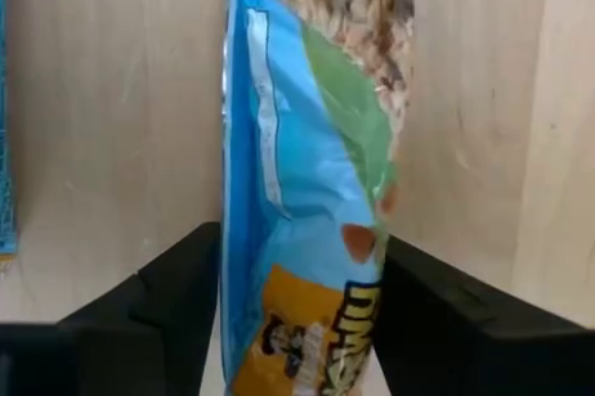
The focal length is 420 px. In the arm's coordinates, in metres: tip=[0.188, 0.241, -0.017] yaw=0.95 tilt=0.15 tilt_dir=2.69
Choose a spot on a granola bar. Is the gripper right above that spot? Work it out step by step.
Granola bar: pixel (316, 126)
Where the gripper would land: (283, 236)
Gap right in the picture ≈ 0.003 m
Gap up in the picture ≈ 0.033 m
Picture right, in the arm's axes = (cos(yaw), sin(yaw)) = (cos(0.95), sin(0.95)) = (0.582, 0.813)
Picture up, in the arm's axes = (-sin(yaw), cos(yaw)) = (-0.813, 0.582)
Move = gap right * picture right + gap up * picture up = 0.003 * (0.582, 0.813) + 0.033 * (-0.813, 0.582) = (-0.025, 0.022) m
New position = tip + move = (0.188, 0.241) + (-0.025, 0.022) = (0.163, 0.263) m
Length of the move = sqrt((-0.025)^2 + 0.022^2) = 0.033 m
Lined up (within 0.02 m)? 0.033 >= 0.02, so no
